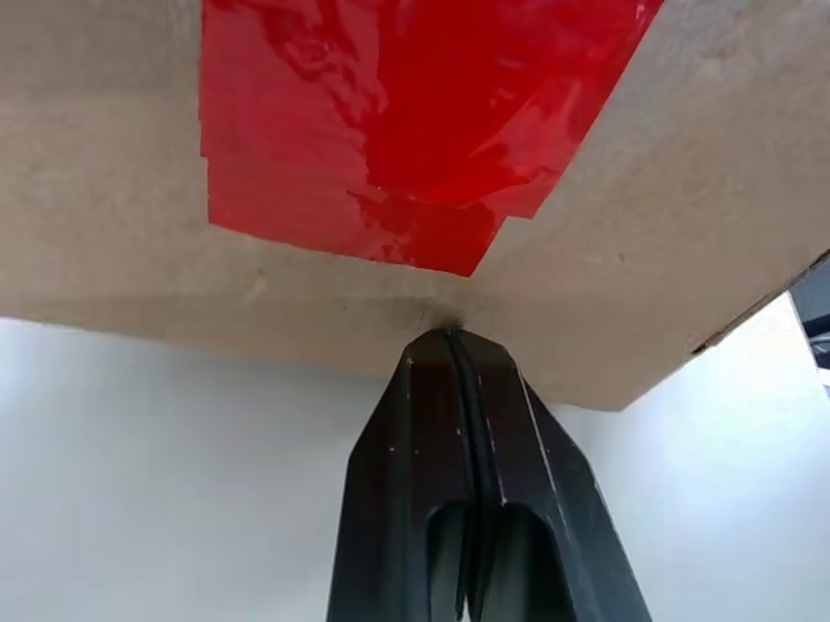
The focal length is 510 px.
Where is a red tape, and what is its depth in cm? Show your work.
Position in the image: (411, 119)
Endpoints: (201, 138), (584, 138)
Apparent span = 584 − 201 = 383 px
True span ≈ 4.5 cm
Depth = focal length × true span / apparent span = 510 × 4.5 / 383 = 6.0 cm
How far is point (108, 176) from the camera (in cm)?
6.4
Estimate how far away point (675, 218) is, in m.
0.07
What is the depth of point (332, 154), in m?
0.06
